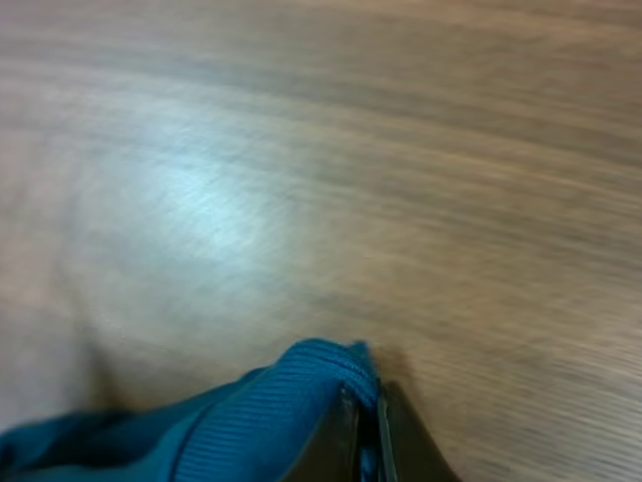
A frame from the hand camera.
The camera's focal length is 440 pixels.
hand-cam up/down offset from the gripper axis to the blue cloth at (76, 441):
Down: 11.2 cm.
fingertip plane to the blue cloth:
8.3 cm.
